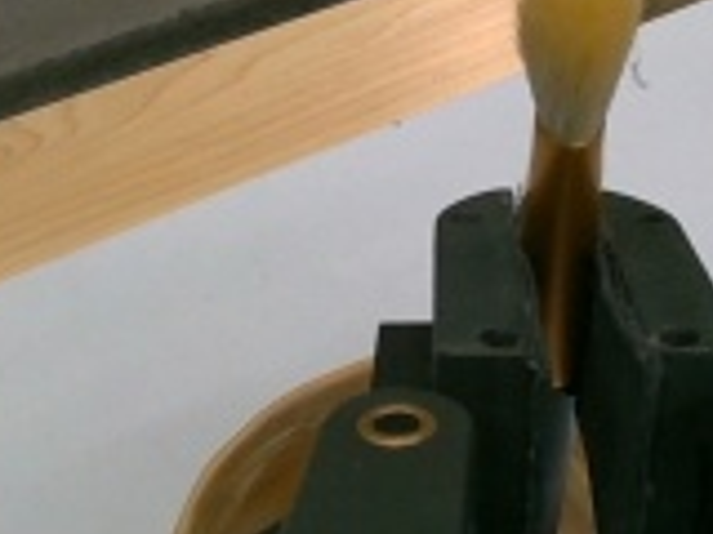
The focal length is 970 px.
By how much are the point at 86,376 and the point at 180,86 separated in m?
0.145

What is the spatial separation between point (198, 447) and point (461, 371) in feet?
0.604

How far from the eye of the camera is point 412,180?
30.9cm

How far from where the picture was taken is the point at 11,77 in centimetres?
134.5

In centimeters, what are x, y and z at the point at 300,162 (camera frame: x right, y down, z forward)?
(-1.7, -3.4, 31.6)

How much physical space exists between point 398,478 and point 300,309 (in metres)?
0.213

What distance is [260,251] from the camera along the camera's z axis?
0.294m

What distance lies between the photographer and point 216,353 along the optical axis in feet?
0.892

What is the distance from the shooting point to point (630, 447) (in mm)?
83

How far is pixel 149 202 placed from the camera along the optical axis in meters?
0.338

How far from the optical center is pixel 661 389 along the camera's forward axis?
0.257 feet

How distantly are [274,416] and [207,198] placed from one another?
0.500 ft

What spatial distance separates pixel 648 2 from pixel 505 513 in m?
0.356

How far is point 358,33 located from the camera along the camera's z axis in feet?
1.289

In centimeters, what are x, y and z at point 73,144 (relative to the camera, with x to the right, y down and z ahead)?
(-10.1, -4.5, 35.9)

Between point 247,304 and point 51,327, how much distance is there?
0.055m

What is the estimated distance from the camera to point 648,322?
0.082 meters

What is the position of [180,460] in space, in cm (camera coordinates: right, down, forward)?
(-4.3, 4.9, 25.2)

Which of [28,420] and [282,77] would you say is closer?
[28,420]
